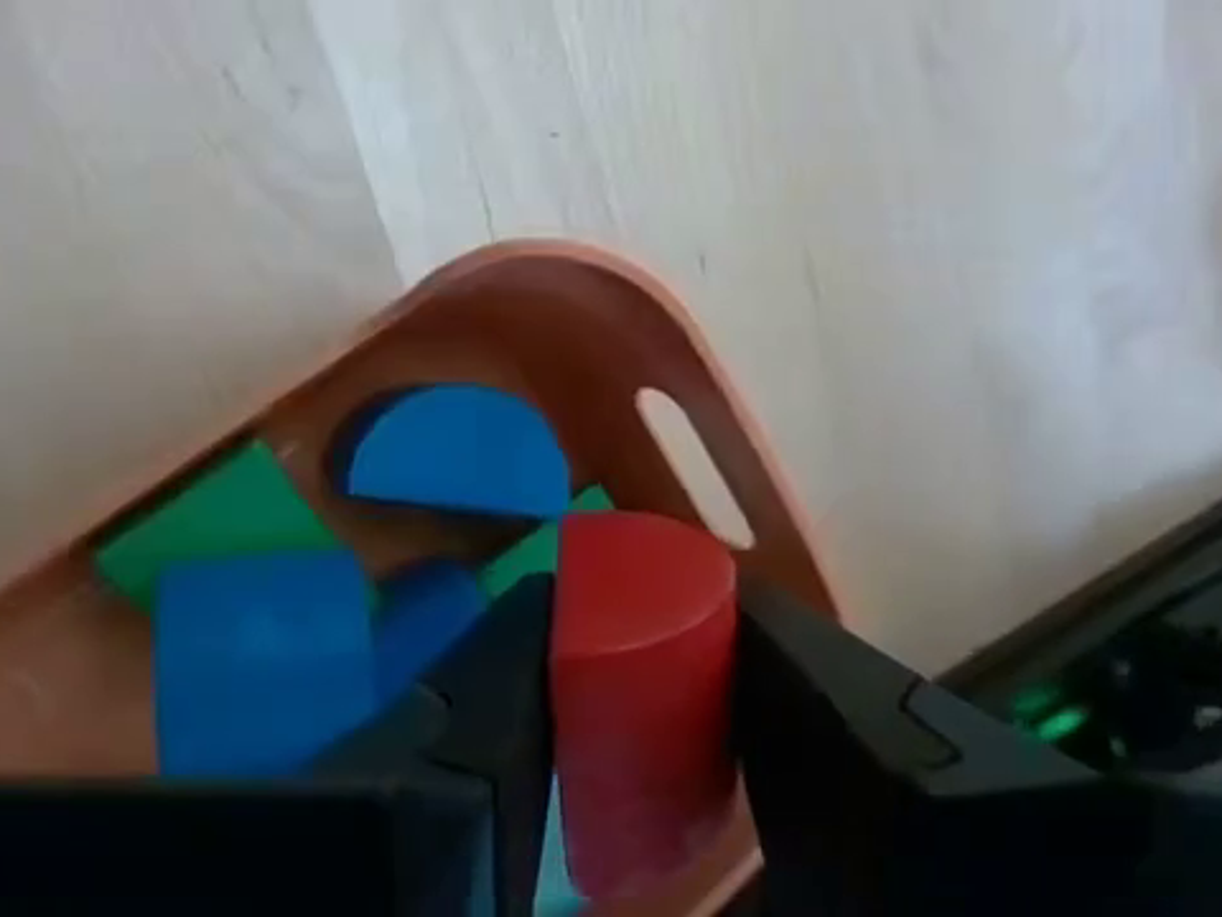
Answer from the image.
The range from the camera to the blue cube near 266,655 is 12 centimetres.
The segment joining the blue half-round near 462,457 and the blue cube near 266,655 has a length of 4 centimetres.
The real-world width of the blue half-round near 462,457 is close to 2 centimetres.
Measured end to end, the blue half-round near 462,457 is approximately 4 centimetres.
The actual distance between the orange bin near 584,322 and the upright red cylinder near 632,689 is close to 7 centimetres.
